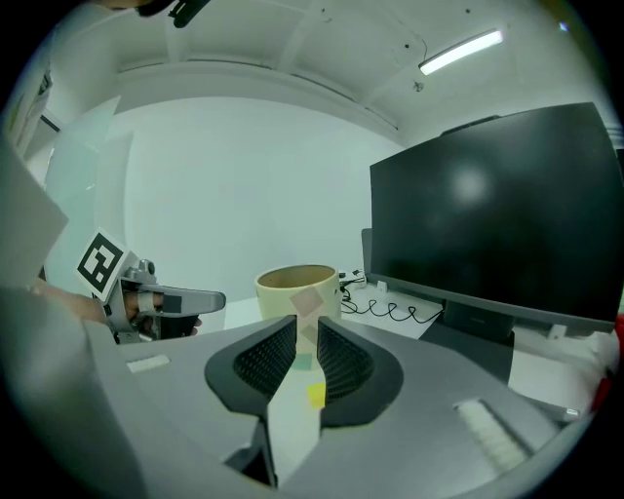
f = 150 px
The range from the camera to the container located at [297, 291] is 219 millimetres.
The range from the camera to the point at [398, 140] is 2426 millimetres.
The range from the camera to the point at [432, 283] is 236 millimetres.
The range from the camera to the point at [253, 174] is 1163 millimetres.
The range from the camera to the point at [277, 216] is 1258 millimetres.
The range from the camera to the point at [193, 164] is 931 millimetres.
